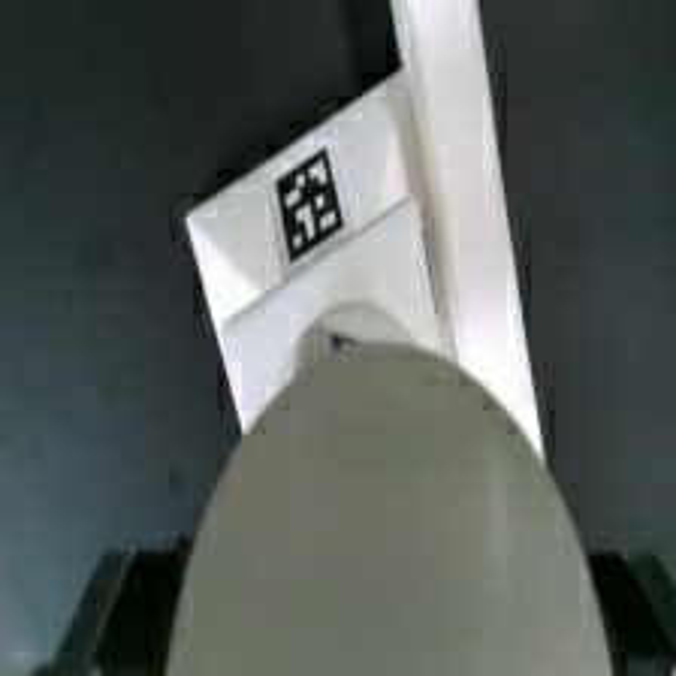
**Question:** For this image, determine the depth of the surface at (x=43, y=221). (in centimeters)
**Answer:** Approx. 18.3 cm

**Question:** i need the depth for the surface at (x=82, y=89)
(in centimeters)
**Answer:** Approx. 17.7 cm

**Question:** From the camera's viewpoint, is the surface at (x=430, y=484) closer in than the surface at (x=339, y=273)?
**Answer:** Yep

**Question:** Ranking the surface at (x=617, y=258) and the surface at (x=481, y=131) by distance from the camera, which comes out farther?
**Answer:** The surface at (x=617, y=258)

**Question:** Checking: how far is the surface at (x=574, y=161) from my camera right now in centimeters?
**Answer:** Approx. 19.5 cm

